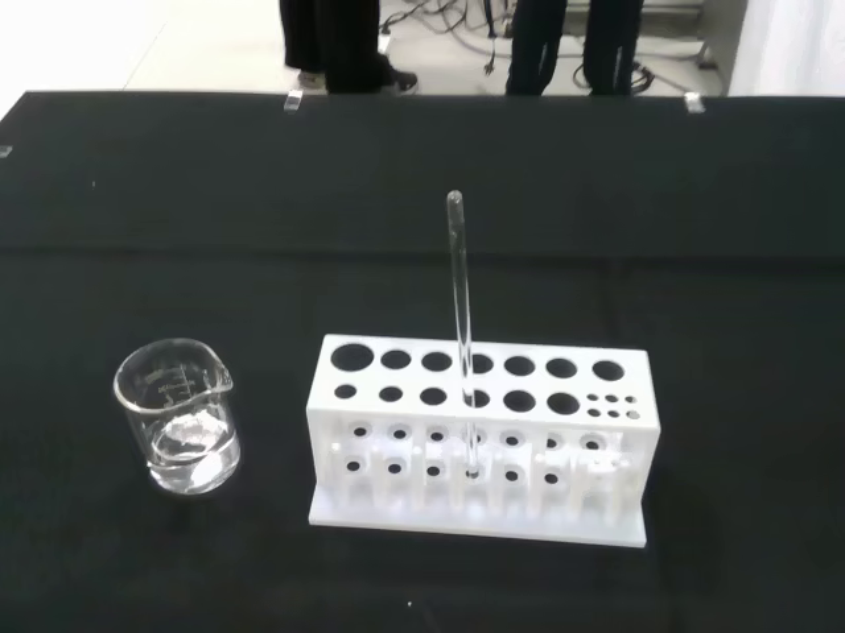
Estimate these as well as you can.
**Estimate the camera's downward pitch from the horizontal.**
42°

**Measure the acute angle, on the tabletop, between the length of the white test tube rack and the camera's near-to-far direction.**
84°

